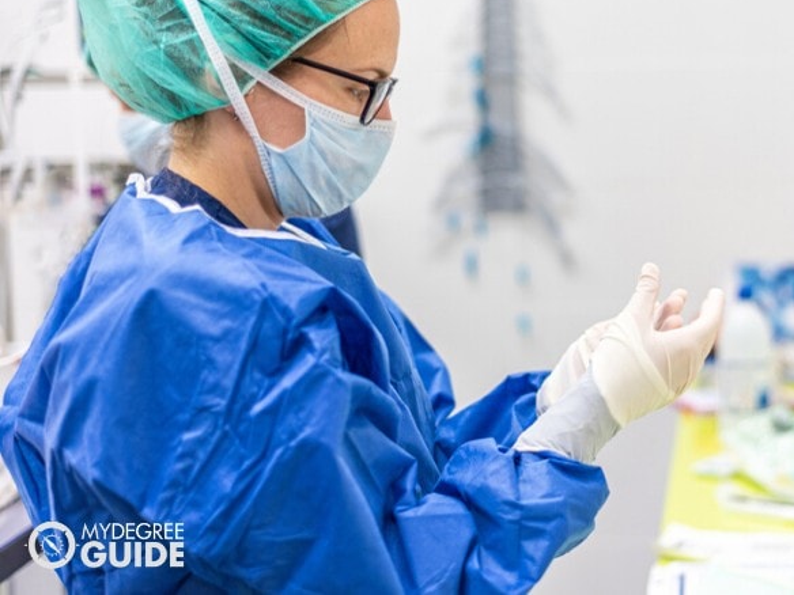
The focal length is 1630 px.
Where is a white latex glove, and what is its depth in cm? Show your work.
Pixel: (651, 351)
Edge pixels: (608, 409), (714, 288)
Apparent span = sqrt((714 - 608)^2 + (409 - 288)^2) = 161 px
Actual span: about 14.6 cm
Depth = focal length * actual span / apparent span = 1630 * 14.6 / 161 = 147.8 cm
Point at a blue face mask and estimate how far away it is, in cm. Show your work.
Pixel: (324, 156)
Edge pixels: (322, 216), (325, 105)
Apparent span = sqrt((325 - 322)^2 + (216 - 105)^2) = 111 px
Actual span: about 10.1 cm
Depth = focal length * actual span / apparent span = 1630 * 10.1 / 111 = 148.3 cm
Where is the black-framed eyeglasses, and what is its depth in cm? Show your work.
Pixel: (373, 87)
Edge pixels: (292, 57), (384, 101)
Apparent span = sqrt((384 - 292)^2 + (101 - 57)^2) = 102 px
Actual span: about 9.1 cm
Depth = focal length * actual span / apparent span = 1630 * 9.1 / 102 = 145.4 cm
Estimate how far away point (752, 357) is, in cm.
243.2
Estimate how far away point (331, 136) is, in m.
1.467
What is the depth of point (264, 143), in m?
1.450
